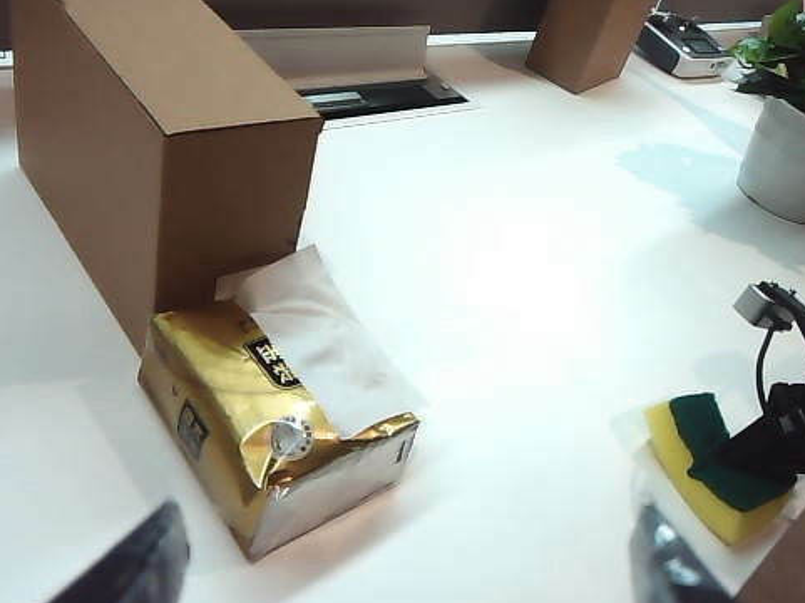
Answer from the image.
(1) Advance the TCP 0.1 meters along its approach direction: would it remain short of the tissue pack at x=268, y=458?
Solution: yep
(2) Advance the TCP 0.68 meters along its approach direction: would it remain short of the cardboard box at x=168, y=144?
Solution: nope
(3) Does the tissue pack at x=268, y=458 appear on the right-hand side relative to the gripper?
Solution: nope
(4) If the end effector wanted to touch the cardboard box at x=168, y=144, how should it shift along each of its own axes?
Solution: Shift 14.8 centimeters to the left, 6.8 centimeters down and 28.3 centimeters forward.
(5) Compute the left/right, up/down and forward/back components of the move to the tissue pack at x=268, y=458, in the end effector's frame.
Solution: The TCP reaches the tissue pack at x=268, y=458 after a tool-frame translation of 9.9 centimeters to the left, 20.5 centimeters down and 21.1 centimeters forward.
